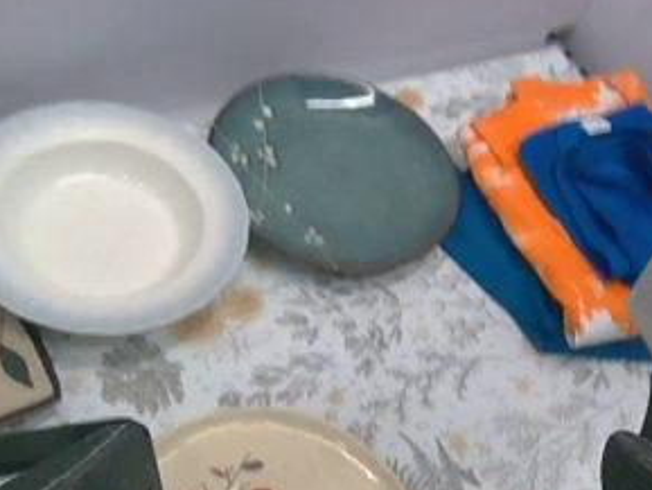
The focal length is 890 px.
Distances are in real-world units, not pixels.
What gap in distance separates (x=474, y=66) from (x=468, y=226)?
0.238 metres

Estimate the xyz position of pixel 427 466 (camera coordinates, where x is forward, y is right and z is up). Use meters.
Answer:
(0.622, 0.073, -0.159)

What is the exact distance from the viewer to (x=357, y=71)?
0.868 m

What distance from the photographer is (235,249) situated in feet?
2.142

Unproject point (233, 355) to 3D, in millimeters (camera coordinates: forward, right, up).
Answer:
(644, -66, -81)

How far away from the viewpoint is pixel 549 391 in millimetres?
686

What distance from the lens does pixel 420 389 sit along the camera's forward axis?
66.1cm

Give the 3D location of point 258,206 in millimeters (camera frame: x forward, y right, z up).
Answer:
(715, -52, 29)

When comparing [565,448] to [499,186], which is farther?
[499,186]

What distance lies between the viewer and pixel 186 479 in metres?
0.569

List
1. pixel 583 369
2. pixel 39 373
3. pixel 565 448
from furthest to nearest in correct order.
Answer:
1. pixel 583 369
2. pixel 565 448
3. pixel 39 373

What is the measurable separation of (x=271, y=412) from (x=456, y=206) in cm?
24.9

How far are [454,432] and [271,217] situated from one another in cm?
22.1

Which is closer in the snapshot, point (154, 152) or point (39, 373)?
point (39, 373)

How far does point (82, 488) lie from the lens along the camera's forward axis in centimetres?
11.9

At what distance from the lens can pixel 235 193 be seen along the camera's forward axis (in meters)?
0.685

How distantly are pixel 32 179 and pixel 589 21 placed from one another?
627 mm

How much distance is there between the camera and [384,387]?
0.655 meters

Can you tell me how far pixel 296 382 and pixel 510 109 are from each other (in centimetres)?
32.7

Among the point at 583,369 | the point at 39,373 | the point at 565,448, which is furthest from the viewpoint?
the point at 583,369

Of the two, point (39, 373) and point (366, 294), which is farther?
point (366, 294)

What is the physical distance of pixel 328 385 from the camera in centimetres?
64.6

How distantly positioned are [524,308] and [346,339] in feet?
0.506
